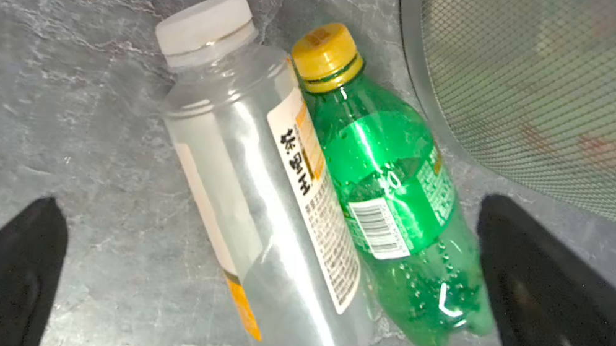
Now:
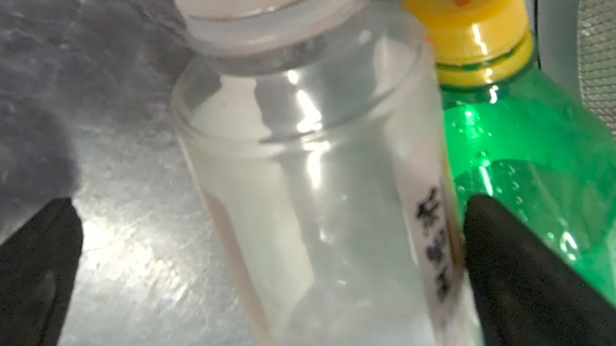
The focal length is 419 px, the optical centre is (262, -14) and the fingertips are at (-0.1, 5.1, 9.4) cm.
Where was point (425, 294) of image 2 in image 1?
[292, 186]
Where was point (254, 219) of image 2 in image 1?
[203, 149]
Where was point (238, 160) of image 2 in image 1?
[192, 115]
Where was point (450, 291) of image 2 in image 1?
[310, 191]
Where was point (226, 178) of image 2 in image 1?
[186, 126]
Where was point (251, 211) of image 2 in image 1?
[201, 145]
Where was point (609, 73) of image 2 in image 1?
[451, 91]
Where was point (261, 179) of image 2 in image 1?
[204, 122]
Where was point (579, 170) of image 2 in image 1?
[397, 135]
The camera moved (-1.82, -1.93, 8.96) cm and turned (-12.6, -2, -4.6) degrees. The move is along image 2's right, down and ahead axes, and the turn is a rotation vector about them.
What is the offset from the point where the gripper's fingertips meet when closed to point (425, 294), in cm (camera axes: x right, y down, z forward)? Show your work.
Same point in image 1: (292, 186)
Lens distortion: small
Corrected for the turn = (292, 186) rotated by (12.6, 2, 4.6) degrees = (293, 85)
Disparity in y = 85 - 294 = -209 px
Pixels from centre = 85 - (-14) = 99 px
Depth = (focal length × move down - pixels from centre × move ahead) / disparity = (419 × (-1.93) - 99 × 8.96) / (-209) = (-808.67 - 887.04) / (-209) = -1695.71 / (-209) = 8.1 cm
Right of the camera ≈ 3.2 cm
Down from the camera ≈ 5.6 cm
From the fingertips = (right, down, depth) - fingertips = (3.2, 5.6, 8.1) - (-0.1, 5.1, 9.4) = (3.3, 0.5, -1.3) cm
Is that point where the fingertips would close? maybe
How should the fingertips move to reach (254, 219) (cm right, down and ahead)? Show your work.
Same point in image 1: (203, 149)
Lens distortion: small
Corrected for the turn = (203, 149) rotated by (12.6, 2, 4.6) degrees = (212, 45)
Disparity in y = 45 - 219 = -174 px
Pixels from centre = 45 - (-14) = 59 px
Depth = (focal length × move down - pixels from centre × move ahead) / disparity = (419 × (-1.93) - 59 × 8.96) / (-174) = (-808.67 - 528.64) / (-174) = -1337.31 / (-174) = 7.7 cm
Right of the camera ≈ -0.1 cm
Down from the camera ≈ 4.0 cm
From the fingertips = (right, down, depth) - fingertips = (-0.1, 4.0, 7.7) - (-0.1, 5.1, 9.4) = (0.0, -1.1, -1.7) cm
Is that point where the fingertips would close? maybe
